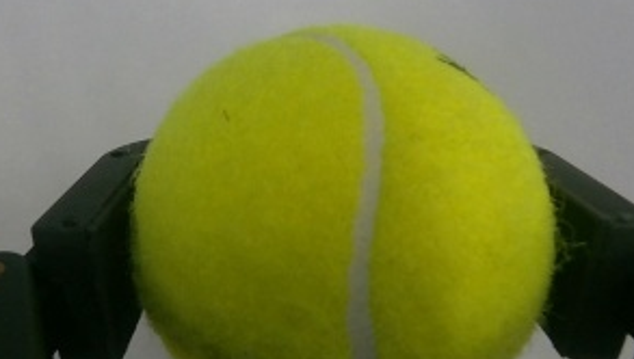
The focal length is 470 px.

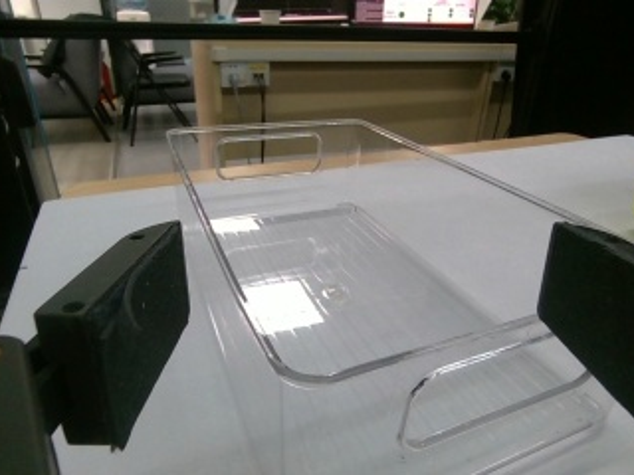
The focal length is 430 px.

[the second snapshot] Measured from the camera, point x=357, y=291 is 284 mm away.
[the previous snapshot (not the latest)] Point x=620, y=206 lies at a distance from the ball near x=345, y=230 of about 50 mm.
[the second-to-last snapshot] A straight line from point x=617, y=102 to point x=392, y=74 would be 122 mm long.
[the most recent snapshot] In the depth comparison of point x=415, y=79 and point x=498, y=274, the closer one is point x=498, y=274.
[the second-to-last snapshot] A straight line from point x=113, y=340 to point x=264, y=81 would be 49 mm long.
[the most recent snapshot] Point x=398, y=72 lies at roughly 1489 mm from the camera.
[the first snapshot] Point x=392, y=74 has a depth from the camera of 66 mm.
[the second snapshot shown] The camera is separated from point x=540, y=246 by 329 mm.
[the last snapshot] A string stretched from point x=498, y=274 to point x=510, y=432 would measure 141 mm.
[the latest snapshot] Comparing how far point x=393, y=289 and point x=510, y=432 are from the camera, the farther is point x=393, y=289.
